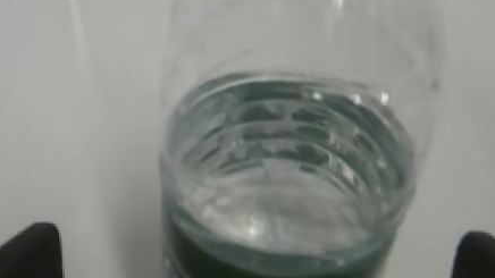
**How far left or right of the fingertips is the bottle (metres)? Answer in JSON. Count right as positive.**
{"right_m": 0.023}

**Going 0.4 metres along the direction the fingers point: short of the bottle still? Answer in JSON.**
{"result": false}

